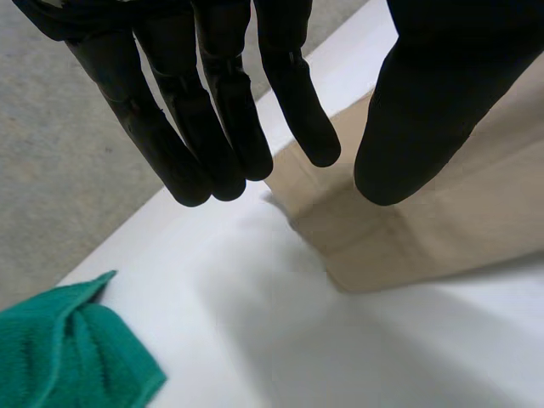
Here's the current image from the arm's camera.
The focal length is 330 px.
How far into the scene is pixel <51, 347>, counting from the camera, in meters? 0.260 meters
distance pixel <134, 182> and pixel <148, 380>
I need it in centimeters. 39.6 centimeters
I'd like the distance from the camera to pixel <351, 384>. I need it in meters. 0.135 meters
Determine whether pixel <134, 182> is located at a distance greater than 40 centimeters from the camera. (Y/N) Y
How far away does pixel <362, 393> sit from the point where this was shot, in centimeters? 13.0 centimeters
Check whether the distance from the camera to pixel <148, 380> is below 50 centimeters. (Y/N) Y
